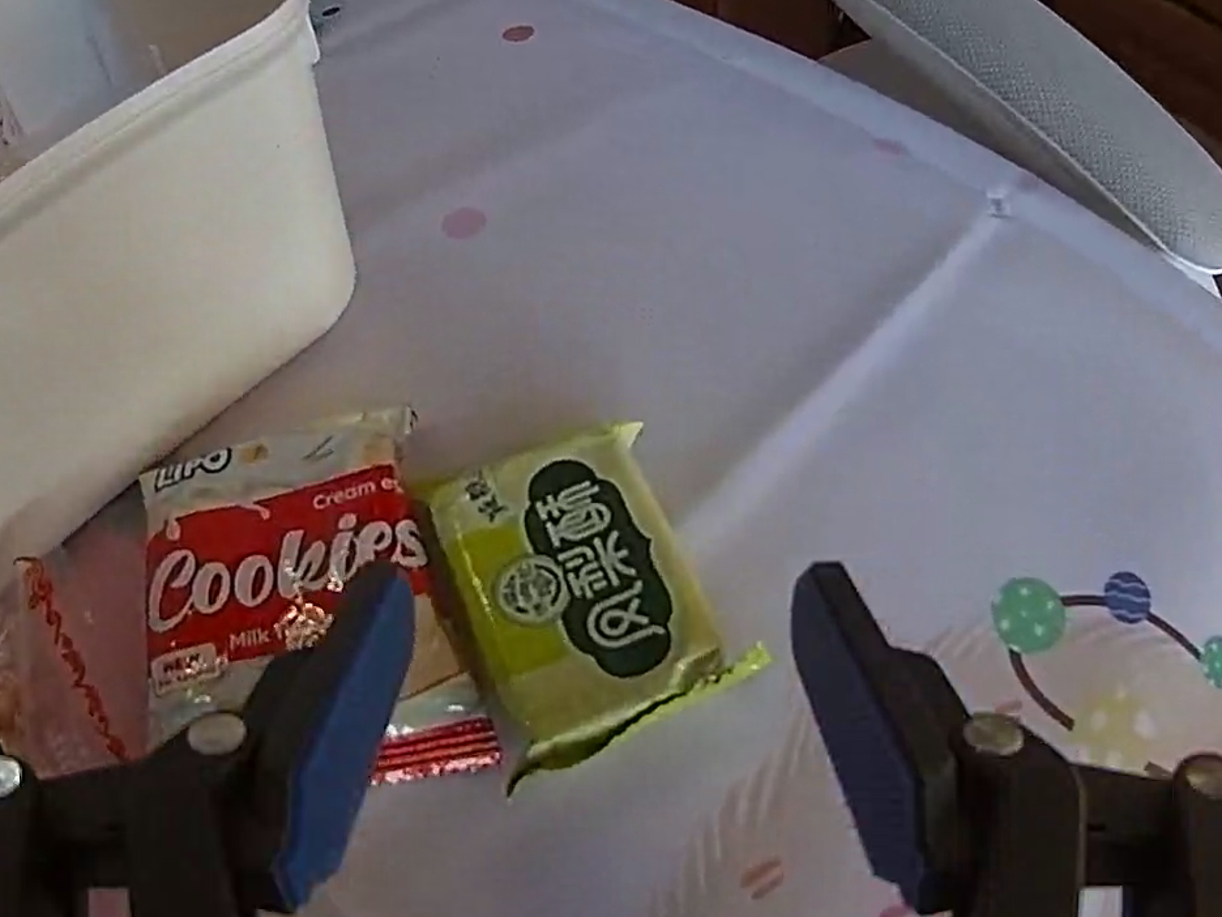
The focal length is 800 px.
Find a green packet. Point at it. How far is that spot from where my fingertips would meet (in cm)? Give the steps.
Where the fingertips would meet: at (608, 589), depth: about 12.9 cm
Green packet: at (586, 615), depth: about 13.3 cm
Forward = object depth - fingertip depth = 13.3 - 12.9 = 0.4 cm
Right of the fingertips: about -0.4 cm
Down from the fingertips: about 0.6 cm
Distance = sqrt(forward^2 + right^2 + down^2) = sqrt(0.4^2 + (-0.4)^2 + 0.6^2) = 0.8 cm
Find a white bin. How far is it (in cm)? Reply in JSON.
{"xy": [166, 256], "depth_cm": 14.3}
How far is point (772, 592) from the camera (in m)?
0.151
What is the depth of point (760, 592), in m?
0.151
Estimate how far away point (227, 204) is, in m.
0.148
